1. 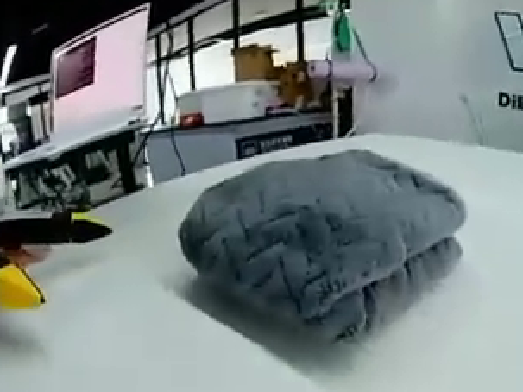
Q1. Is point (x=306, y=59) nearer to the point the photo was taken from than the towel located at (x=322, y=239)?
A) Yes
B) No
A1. B

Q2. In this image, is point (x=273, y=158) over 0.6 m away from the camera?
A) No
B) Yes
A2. B

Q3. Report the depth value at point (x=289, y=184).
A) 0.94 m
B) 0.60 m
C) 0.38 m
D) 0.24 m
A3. D

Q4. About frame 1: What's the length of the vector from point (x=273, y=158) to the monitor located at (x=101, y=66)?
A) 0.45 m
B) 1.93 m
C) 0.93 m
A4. A

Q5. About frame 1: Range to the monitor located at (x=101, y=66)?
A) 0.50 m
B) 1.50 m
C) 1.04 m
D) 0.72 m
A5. D

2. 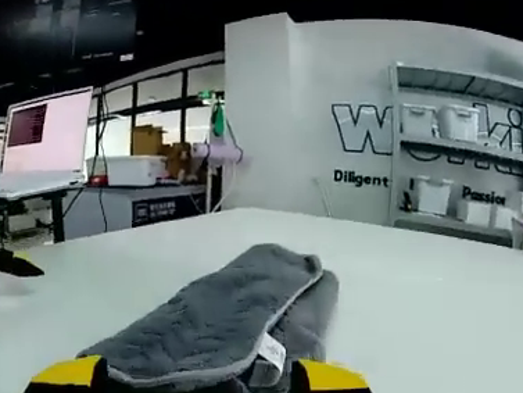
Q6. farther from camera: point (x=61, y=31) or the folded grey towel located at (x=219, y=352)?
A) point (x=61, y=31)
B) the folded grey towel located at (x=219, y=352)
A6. A

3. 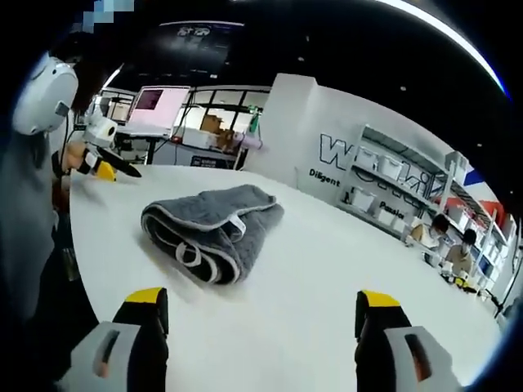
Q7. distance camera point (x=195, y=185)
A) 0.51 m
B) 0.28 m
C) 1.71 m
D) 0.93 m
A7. A

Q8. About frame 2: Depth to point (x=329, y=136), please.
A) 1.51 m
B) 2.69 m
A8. B

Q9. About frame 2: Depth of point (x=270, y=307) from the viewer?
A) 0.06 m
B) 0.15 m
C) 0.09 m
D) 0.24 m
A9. D

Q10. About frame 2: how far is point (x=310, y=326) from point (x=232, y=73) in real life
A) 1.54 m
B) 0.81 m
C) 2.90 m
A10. C

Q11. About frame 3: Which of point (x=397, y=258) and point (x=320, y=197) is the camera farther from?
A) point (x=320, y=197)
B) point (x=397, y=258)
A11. A

